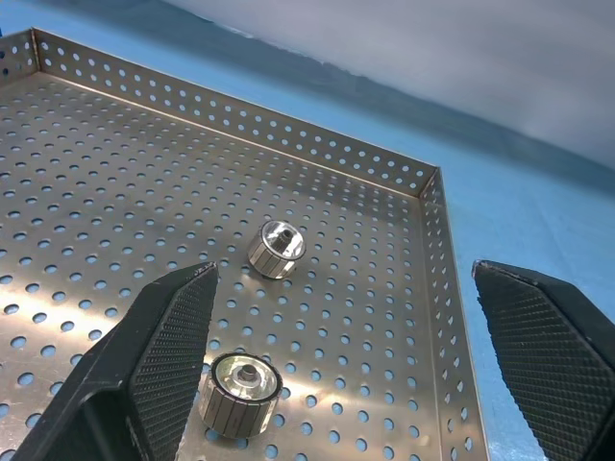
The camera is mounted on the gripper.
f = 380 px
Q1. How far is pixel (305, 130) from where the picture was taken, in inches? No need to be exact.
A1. Approximately 14in.

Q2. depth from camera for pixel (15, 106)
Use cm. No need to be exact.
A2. It's 31cm away.

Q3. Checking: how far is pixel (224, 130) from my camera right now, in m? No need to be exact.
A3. It's about 0.37m away.

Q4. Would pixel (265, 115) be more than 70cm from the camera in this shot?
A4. no

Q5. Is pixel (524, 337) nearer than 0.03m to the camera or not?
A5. no

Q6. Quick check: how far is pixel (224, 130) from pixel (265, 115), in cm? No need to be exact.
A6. That's roughly 5cm.

